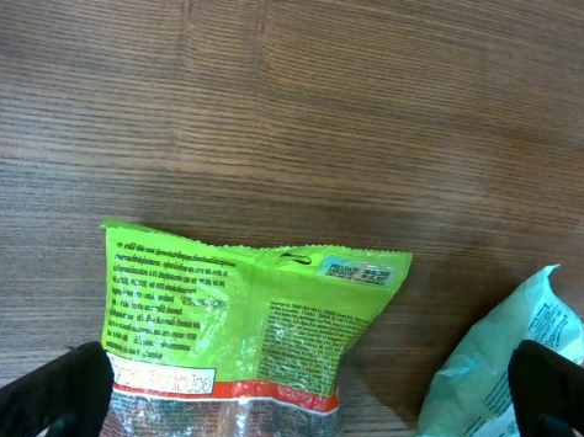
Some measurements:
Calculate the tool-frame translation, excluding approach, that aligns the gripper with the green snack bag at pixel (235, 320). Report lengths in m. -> 0.034 m to the left and 0.046 m down
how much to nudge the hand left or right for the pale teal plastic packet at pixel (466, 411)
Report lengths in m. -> 0.083 m to the right
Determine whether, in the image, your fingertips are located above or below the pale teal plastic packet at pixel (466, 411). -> Above
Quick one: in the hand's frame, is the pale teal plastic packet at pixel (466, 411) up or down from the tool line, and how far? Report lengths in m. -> 0.113 m down
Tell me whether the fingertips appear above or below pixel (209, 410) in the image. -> Above
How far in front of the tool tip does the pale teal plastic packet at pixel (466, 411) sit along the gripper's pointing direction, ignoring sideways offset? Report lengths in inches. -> Roughly 3.0 in
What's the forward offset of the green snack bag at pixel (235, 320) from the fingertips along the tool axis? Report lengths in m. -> Roughly 0.071 m
